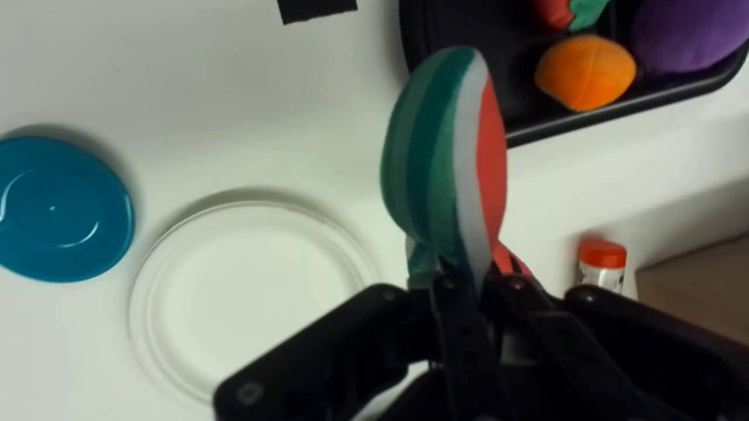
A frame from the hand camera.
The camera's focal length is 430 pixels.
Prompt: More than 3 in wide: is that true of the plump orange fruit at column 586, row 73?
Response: no

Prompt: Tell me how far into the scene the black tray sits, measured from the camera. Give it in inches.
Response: 10.6 in

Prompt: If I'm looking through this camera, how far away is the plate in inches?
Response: 12.6 in

